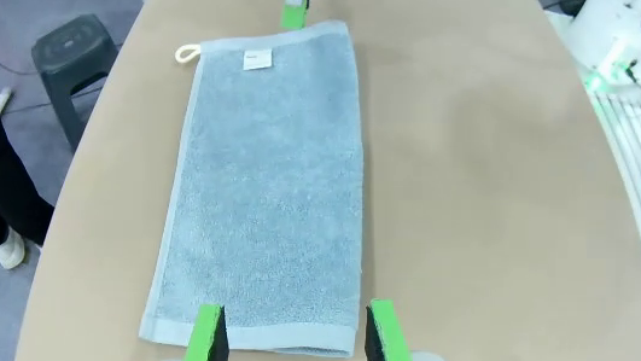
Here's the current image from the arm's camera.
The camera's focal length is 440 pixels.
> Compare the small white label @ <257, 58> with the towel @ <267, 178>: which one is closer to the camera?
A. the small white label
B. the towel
B
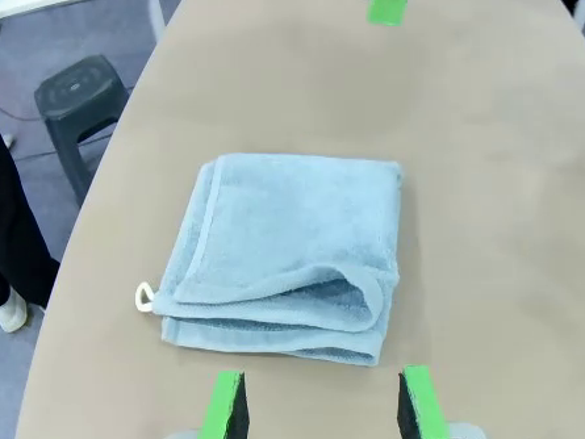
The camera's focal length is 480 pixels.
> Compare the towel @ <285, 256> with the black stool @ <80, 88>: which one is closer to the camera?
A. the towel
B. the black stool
A
